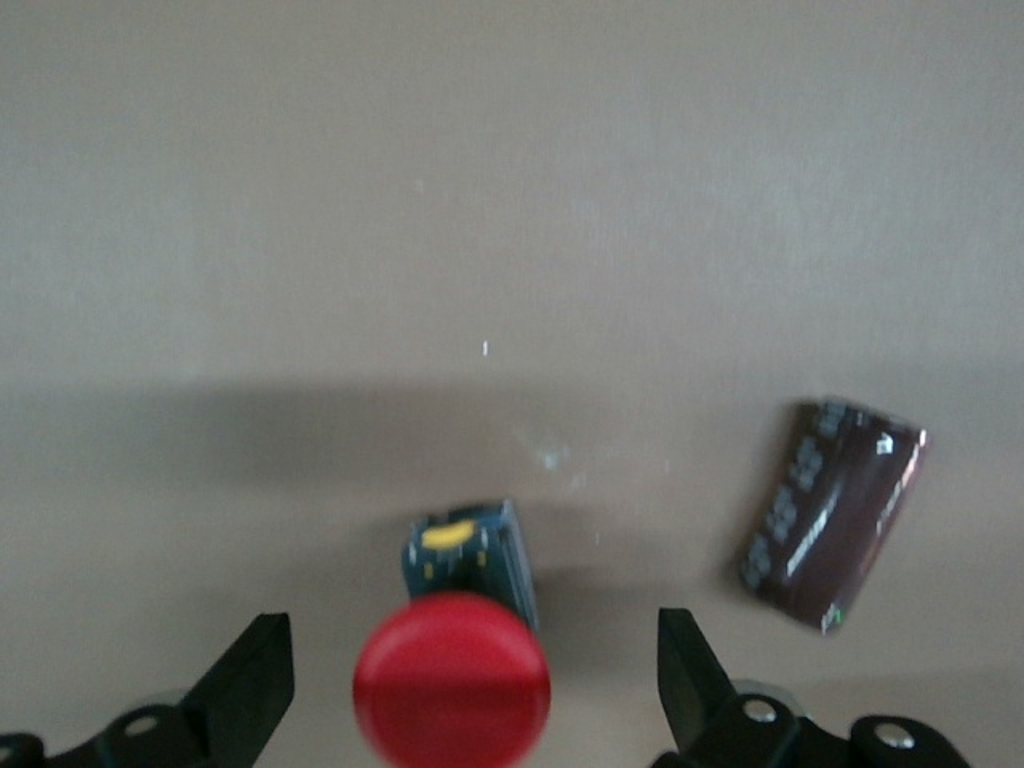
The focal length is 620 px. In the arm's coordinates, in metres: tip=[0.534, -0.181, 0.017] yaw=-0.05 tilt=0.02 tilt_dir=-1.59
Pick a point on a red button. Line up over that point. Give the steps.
Red button: at (452, 687)
Spot straight below the gripper: (478, 625)
Offset right in the image ≈ -0.003 m
Offset up in the image ≈ 0.008 m (measured parallel to the ground, though from here the point appears below the landing spot)
Image right, in the arm's axes = (cos(yaw), sin(yaw)) = (cos(-0.05), sin(-0.05)) = (0.999, -0.050)
Image up, in the arm's axes = (-sin(yaw), cos(yaw)) = (0.050, 0.999)
Move = offset right × image right + offset up × image up = -0.003 × (0.999, -0.050) + 0.008 × (0.050, 0.999) = (-0.003, 0.008) m
Goal = tip + move = (0.534, -0.181) + (-0.003, 0.008) = (0.531, -0.173) m
Length of the move = √((-0.003)² + 0.008²) = 0.009 m
Lined up before the move (within 0.02 m)? 0.009 < 0.02, so yes
